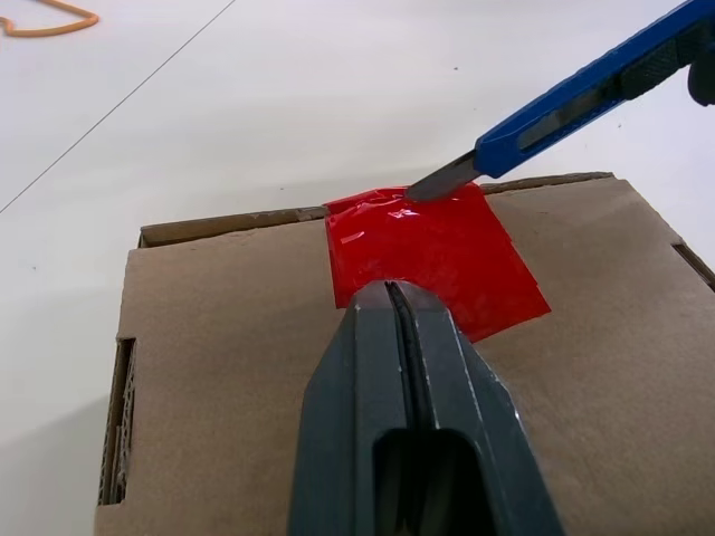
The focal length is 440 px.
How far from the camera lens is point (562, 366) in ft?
0.343

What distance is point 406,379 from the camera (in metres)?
0.064

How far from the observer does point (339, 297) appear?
0.111 metres

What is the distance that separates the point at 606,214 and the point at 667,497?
85 millimetres

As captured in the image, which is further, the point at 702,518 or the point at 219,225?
the point at 219,225

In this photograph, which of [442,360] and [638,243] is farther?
[638,243]

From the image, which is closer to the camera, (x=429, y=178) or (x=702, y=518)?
(x=702, y=518)

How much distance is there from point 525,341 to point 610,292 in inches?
1.26

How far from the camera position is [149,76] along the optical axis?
0.327m

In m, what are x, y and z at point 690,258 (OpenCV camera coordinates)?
(0.097, -0.003, 0.126)

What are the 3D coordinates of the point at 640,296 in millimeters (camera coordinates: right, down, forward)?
(77, 7, 118)

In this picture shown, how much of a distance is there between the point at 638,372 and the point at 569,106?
0.225ft

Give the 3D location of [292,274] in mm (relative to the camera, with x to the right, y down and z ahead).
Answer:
(-17, 1, 119)

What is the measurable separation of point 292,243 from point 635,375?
9.4cm

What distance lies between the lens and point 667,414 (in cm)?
9.6

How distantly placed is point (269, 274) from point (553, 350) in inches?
2.95

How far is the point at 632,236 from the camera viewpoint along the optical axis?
0.133 metres

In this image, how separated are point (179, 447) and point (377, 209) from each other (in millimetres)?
82

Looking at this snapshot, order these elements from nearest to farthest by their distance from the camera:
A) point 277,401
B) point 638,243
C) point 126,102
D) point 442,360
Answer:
point 442,360 < point 277,401 < point 638,243 < point 126,102

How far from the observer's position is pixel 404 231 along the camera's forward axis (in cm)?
12.8

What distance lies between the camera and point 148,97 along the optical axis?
0.308 meters

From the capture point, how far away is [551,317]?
0.113 m

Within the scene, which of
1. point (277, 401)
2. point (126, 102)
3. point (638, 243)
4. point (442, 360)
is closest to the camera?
point (442, 360)
